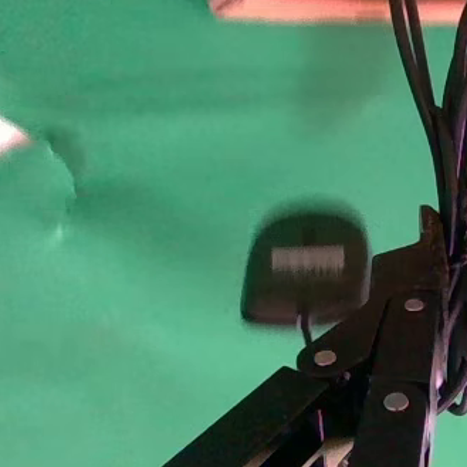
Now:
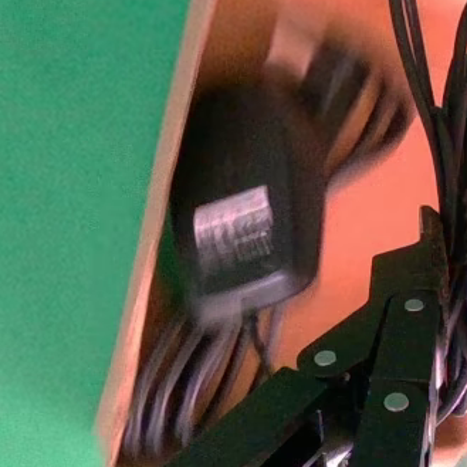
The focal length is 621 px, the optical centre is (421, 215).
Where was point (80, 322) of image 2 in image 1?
out of view
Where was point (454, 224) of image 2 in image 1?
on the gripper
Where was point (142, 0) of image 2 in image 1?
out of view
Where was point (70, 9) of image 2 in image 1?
out of view
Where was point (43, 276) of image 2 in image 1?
out of view
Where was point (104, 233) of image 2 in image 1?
out of view
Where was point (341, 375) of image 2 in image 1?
on the gripper
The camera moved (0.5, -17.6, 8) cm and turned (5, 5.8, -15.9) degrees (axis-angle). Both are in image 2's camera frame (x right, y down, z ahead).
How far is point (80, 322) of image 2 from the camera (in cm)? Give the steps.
Match in image 1: out of view, so can't triangulate
Depth by eye ≈ 25.5 cm
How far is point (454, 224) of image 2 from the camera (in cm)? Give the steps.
Match in image 1: it moves with the camera, so can't triangulate
Depth by eye ≈ 14.4 cm
